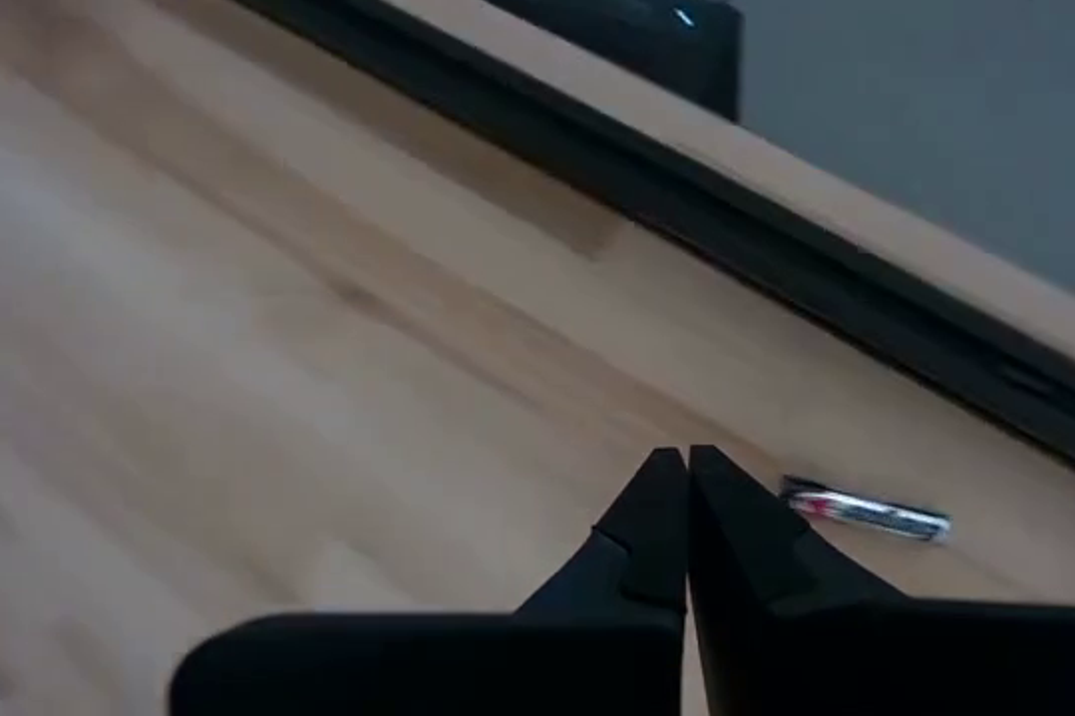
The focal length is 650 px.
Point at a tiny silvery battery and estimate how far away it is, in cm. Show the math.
Pixel: (812, 499)
Edges: (783, 491), (945, 533)
Size in pixels = sqrt((945 - 783)^2 + (533 - 491)^2) = 167 px
Actual size ≈ 4.2 cm
Distance from the camera = focal length * actual size / size in pixels = 650 * 4.2 / 167 = 16.3 cm
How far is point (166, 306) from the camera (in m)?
0.221
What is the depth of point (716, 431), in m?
0.183
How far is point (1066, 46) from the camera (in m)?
0.180
